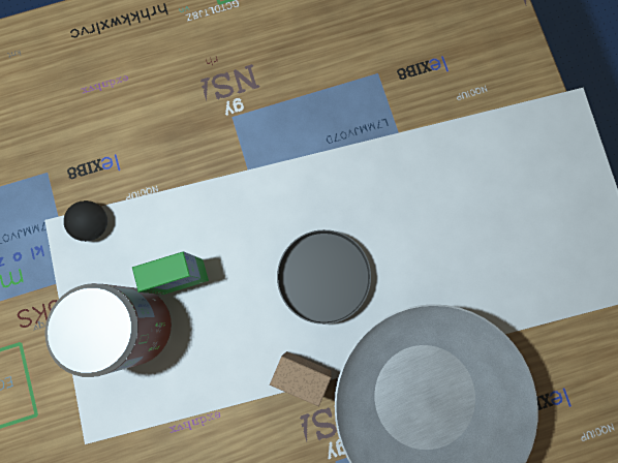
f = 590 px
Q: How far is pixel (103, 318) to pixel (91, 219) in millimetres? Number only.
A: 126
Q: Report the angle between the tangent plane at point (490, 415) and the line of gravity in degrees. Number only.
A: 37
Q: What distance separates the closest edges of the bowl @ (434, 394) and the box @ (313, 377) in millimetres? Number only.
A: 6
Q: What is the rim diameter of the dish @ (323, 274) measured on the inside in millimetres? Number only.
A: 88
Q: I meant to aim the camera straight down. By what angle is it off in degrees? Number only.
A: 8
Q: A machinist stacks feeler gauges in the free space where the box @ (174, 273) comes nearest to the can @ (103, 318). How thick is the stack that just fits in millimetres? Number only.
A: 4
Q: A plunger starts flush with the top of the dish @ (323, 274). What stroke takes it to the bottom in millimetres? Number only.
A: 14
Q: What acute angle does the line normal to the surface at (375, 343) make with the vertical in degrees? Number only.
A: 57
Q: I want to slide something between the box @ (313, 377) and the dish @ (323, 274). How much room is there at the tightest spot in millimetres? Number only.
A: 34
